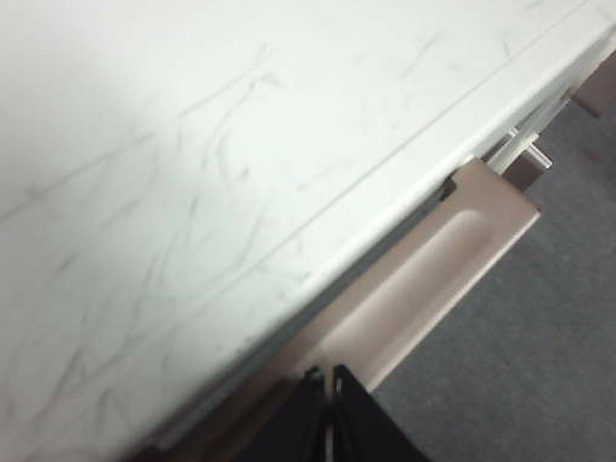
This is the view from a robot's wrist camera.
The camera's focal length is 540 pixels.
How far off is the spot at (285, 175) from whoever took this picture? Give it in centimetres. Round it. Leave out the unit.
14
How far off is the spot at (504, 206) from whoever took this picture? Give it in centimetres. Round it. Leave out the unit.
16
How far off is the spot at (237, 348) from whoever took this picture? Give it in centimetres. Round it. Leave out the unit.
12
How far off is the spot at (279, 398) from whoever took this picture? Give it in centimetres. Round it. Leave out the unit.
13
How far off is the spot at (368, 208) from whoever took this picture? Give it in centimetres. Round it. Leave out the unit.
14
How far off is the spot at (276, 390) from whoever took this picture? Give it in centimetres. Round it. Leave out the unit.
13
